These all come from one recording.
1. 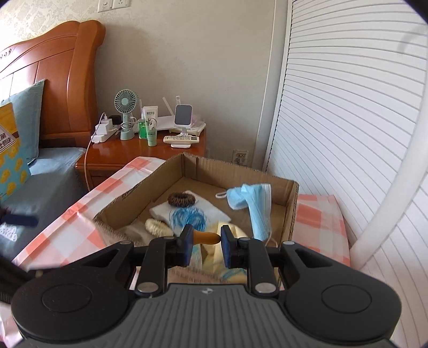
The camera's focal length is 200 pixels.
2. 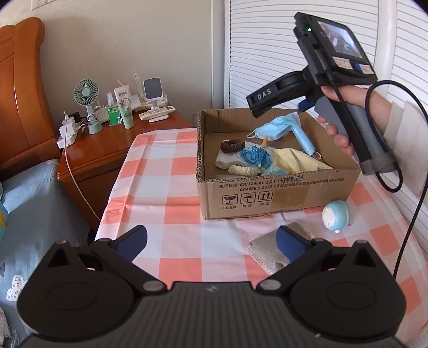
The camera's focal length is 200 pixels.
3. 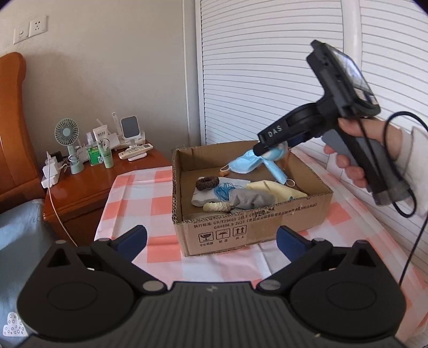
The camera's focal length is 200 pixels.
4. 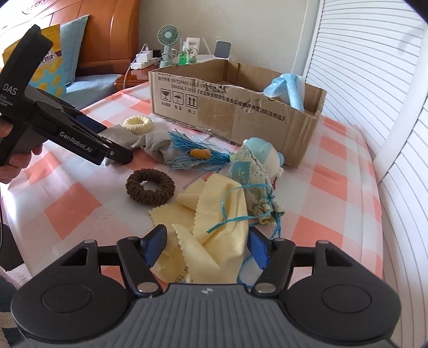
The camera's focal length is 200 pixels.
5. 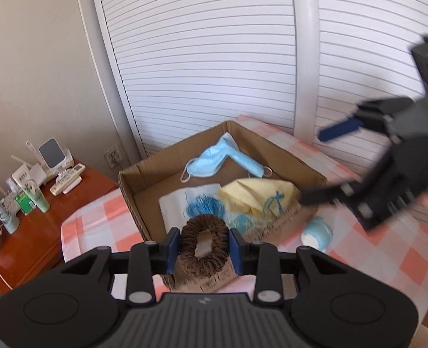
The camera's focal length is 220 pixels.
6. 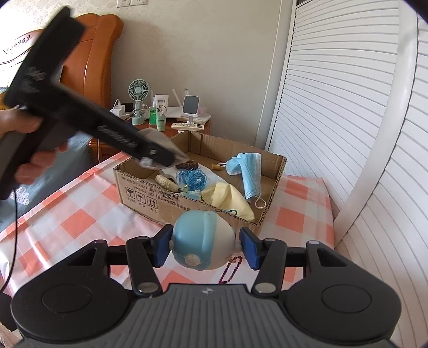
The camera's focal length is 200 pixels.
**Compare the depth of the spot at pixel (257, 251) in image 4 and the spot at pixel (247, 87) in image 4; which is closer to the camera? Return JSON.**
{"value": "spot at pixel (257, 251) in image 4"}

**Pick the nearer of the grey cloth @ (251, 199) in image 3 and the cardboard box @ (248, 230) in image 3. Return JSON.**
{"value": "cardboard box"}

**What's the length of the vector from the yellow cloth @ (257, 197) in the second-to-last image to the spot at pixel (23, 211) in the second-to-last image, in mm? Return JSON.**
{"value_mm": 681}

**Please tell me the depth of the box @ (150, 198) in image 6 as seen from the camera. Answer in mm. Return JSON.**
{"value_mm": 302}

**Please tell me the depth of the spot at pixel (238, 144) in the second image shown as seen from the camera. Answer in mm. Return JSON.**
{"value_mm": 363}

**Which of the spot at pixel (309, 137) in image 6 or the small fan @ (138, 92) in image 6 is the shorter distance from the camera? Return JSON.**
{"value": "spot at pixel (309, 137) in image 6"}

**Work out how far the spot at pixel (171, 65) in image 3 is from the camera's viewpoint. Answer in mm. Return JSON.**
{"value_mm": 876}

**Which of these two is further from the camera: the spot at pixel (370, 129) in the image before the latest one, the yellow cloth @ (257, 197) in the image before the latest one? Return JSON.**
{"value": "yellow cloth @ (257, 197) in the image before the latest one"}

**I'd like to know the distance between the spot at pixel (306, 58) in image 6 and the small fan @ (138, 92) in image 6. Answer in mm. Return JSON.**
{"value_mm": 732}

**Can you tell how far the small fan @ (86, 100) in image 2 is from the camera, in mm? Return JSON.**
{"value_mm": 586}

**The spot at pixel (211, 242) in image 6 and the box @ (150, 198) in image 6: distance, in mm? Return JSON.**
{"value_mm": 211}

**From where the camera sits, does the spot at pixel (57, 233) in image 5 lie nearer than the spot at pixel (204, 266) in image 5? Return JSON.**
{"value": false}

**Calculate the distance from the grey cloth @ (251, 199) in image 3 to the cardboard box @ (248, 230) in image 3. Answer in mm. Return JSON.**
{"value_mm": 65}

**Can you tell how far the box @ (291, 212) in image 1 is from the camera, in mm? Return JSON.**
{"value_mm": 301}

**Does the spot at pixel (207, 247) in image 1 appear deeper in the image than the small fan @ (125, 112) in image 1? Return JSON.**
{"value": false}

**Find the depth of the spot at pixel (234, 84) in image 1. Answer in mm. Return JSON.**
{"value_mm": 864}

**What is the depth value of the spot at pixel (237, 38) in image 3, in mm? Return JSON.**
{"value_mm": 642}

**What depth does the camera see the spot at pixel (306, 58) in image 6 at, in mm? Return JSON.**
{"value_mm": 600}

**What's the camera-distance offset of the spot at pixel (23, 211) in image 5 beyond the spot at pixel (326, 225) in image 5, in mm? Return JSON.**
{"value_mm": 211}

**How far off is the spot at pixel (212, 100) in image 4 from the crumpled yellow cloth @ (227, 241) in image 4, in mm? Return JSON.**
{"value_mm": 189}

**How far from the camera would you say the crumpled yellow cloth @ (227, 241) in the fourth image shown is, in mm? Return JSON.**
{"value_mm": 125}

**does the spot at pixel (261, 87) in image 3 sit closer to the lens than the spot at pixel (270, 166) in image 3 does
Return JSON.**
{"value": false}

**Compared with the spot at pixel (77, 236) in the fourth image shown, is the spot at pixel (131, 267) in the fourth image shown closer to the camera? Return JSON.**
{"value": true}

